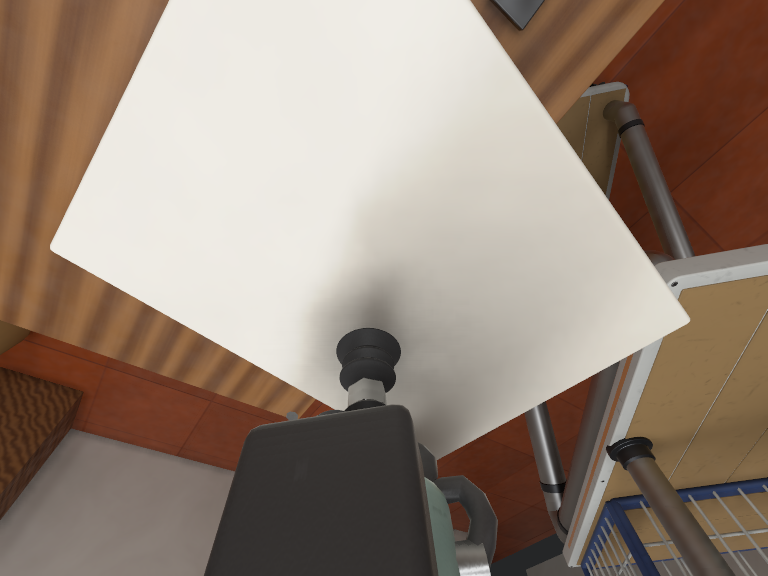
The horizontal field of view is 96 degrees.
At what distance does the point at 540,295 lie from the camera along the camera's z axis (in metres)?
0.12

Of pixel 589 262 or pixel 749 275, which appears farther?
pixel 749 275

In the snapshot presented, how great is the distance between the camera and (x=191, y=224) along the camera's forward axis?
0.10 meters

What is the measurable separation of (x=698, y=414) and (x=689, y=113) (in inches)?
47.17

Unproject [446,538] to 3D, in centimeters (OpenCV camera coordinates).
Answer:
(1.3, 5.3, 7.3)

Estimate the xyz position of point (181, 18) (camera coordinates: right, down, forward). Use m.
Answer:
(-0.045, -0.060, 0.077)

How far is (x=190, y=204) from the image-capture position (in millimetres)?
100

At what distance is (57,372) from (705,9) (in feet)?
9.19

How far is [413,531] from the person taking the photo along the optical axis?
0.05 metres

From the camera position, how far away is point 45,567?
1.50 m

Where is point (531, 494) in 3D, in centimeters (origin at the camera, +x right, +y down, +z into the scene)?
(110.3, 154.4, 259.3)

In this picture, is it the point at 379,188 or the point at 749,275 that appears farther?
the point at 749,275

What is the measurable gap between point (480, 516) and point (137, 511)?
7.958ft

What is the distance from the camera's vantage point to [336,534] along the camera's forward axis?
0.05 meters

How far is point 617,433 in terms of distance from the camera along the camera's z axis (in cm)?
41.8

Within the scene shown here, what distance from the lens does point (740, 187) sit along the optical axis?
128.3cm

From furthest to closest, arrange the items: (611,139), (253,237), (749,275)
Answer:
(611,139) → (749,275) → (253,237)

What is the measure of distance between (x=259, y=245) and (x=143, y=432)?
2.39 metres

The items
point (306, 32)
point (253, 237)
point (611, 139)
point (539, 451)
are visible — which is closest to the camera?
point (306, 32)

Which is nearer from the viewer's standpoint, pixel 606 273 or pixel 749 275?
pixel 606 273

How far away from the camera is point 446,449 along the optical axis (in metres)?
0.17

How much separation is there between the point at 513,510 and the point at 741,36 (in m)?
3.02

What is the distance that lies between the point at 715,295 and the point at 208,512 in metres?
2.47
